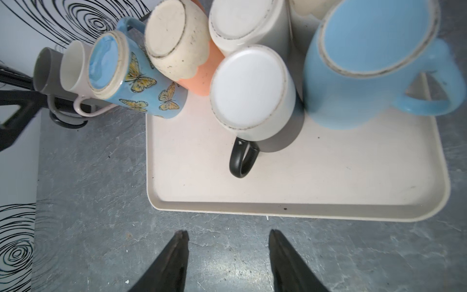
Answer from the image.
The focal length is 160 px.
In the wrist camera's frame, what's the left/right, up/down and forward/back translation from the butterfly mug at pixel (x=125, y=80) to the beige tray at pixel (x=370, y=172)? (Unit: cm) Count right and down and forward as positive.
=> [27.4, 10.0, -2.4]
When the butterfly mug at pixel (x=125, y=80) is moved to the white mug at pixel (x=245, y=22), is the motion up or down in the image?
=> up
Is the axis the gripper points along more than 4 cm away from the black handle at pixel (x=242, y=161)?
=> no
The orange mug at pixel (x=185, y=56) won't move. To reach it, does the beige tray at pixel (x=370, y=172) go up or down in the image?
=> up
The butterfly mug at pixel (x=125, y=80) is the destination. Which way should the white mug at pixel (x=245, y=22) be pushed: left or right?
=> left
